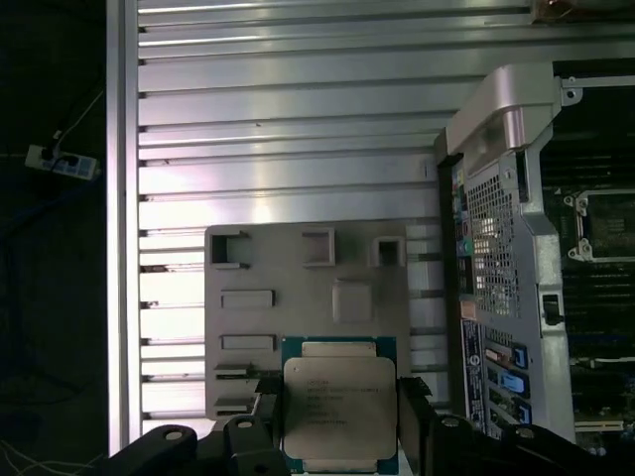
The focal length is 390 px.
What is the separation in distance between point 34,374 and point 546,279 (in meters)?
1.498

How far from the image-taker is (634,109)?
32.3 centimetres

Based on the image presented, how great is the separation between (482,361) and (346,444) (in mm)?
303

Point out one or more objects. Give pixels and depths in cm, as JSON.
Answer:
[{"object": "cpu", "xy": [340, 412], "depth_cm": 14.3}, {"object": "grey tray", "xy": [298, 297], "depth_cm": 41.9}]

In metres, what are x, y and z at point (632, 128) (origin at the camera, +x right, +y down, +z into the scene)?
(0.311, -0.113, 0.382)

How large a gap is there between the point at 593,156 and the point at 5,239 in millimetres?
1566

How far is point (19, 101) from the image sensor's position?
52.06 inches

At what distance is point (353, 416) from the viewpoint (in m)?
0.142

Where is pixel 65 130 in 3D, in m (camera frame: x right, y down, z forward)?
(-0.844, -0.377, 1.303)

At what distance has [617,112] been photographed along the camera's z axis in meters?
0.326

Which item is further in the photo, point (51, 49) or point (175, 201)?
point (51, 49)

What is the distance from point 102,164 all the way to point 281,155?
42.78 inches

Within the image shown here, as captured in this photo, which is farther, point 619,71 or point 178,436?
point 619,71

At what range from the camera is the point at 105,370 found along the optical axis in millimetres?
1240

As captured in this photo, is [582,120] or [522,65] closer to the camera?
[522,65]

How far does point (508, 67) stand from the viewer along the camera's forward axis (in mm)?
267

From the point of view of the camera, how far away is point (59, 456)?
4.061ft

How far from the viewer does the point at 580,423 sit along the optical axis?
0.387m
